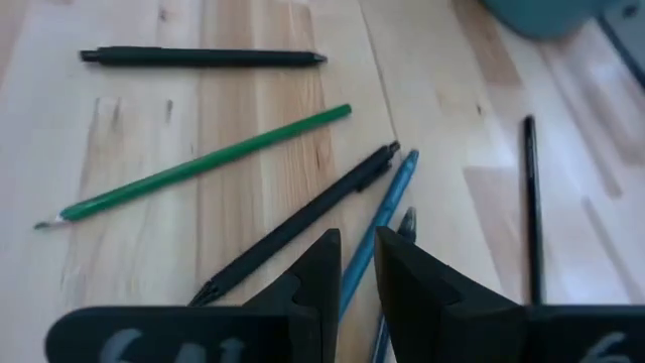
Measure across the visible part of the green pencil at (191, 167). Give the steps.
Actual span ≈ 17.6 cm
Edge pixels: (34, 228), (350, 107)
Span in pixels = √((350 - 34)² + (228 - 107)²) = 338 px
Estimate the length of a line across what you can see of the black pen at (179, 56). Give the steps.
Actual span ≈ 14.7 cm
Edge pixels: (80, 55), (325, 58)
Span in pixels = √((325 - 80)² + (58 - 55)²) = 245 px
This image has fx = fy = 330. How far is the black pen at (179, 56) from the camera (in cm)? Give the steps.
Distance = focal length × actual span / span in pixels = 330 × 14.7 / 245 = 19.8 cm
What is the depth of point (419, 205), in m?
0.199
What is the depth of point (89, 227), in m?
0.152
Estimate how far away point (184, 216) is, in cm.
16.4
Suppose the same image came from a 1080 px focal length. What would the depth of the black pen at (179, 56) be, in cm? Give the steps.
Distance = focal length × actual span / span in pixels = 1080 × 14.7 / 245 = 64.8 cm
